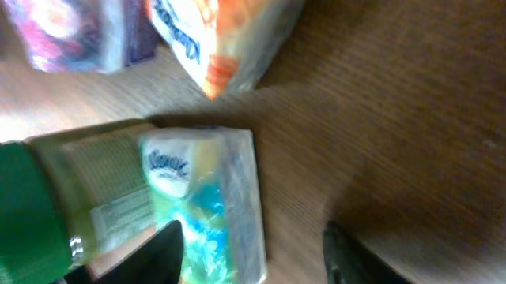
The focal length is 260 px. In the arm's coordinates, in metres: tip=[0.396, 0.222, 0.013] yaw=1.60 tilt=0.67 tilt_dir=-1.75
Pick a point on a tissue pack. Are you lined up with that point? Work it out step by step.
Tissue pack: pixel (210, 196)
Spot straight below the gripper: (281, 209)
Error right in the image: about -0.018 m
Error up in the image: about 0.012 m
Image right, in the arm's axes = (cos(yaw), sin(yaw)) = (cos(1.60), sin(1.60)) = (-0.029, 1.000)
Image up, in the arm's axes = (-sin(yaw), cos(yaw)) = (-1.000, -0.029)
Move = error right * image right + error up * image up = -0.018 * (-0.029, 1.000) + 0.012 * (-1.000, -0.029) = (-0.011, -0.018) m
Goal = tip + move = (0.396, 0.222) + (-0.011, -0.018) = (0.385, 0.204) m
Length of the move = sqrt((-0.011)^2 + (-0.018)^2) = 0.021 m
Lined up (within 0.02 m)? 0.021 >= 0.02, so no
